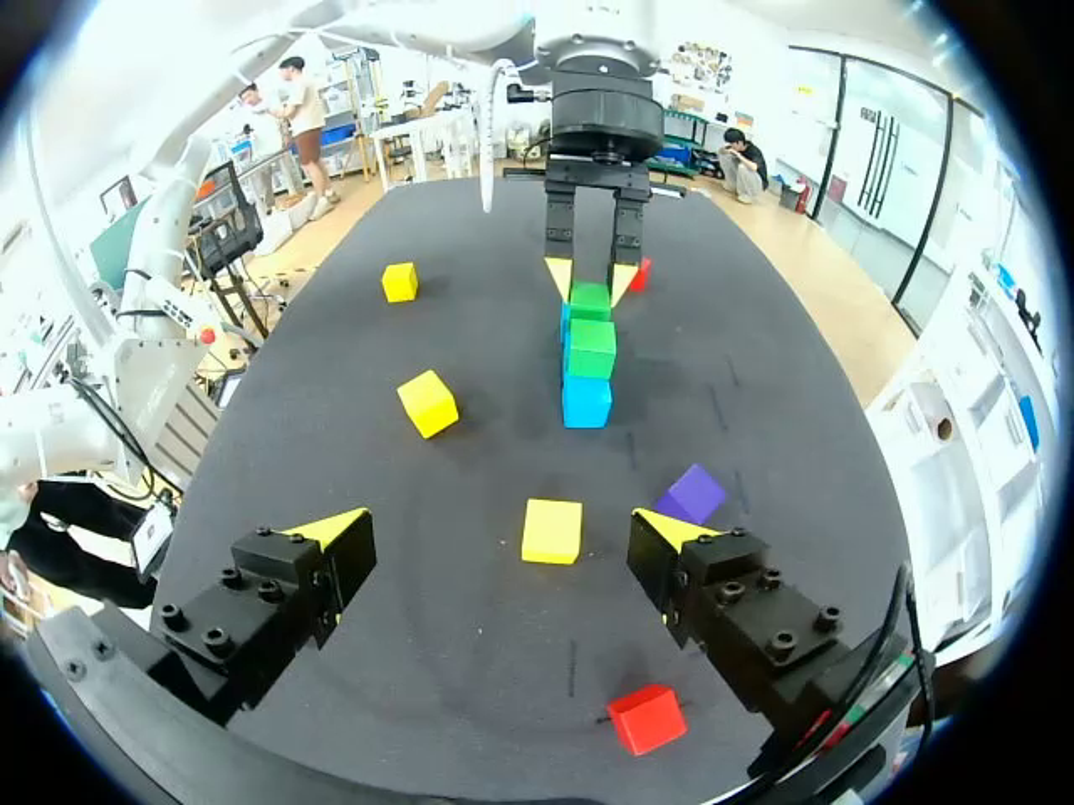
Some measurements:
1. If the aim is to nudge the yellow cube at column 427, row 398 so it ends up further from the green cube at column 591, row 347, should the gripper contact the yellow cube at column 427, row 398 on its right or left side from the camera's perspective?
Right
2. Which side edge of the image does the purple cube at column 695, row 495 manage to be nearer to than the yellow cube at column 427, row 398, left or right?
Right
